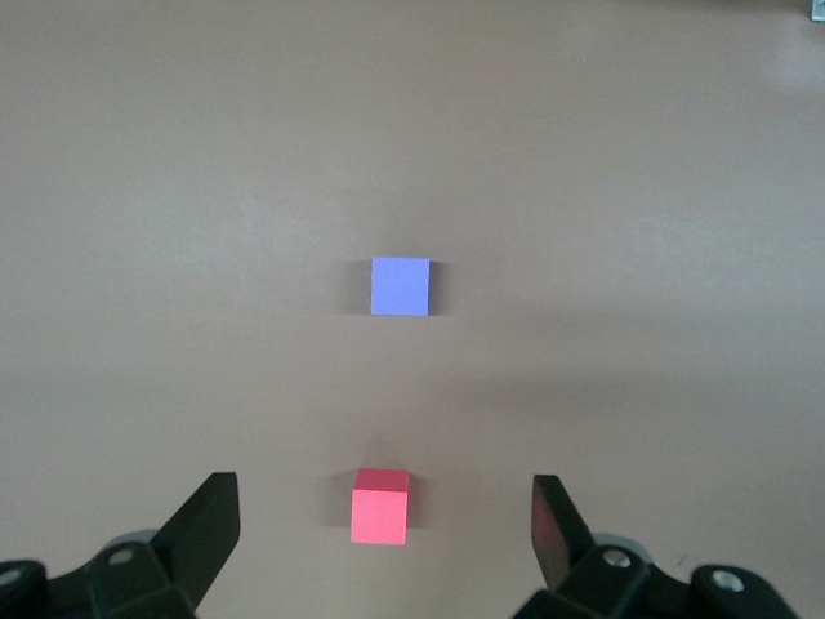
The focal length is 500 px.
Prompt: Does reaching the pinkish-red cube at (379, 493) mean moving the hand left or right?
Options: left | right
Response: left

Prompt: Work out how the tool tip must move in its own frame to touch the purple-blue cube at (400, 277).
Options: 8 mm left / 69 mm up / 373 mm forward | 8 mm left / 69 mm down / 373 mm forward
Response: 8 mm left / 69 mm up / 373 mm forward

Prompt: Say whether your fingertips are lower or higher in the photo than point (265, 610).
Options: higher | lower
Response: higher

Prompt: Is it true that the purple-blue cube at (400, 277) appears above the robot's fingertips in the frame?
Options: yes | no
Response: yes

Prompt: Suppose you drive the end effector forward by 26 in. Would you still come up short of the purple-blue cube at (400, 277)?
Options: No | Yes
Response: No

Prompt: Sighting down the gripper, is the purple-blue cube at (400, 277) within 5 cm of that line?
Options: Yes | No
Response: No

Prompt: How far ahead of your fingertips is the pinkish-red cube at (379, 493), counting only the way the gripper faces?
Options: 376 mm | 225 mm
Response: 376 mm

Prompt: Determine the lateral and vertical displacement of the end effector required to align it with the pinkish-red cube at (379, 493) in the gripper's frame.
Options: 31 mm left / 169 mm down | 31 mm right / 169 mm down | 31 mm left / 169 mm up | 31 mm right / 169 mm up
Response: 31 mm left / 169 mm down

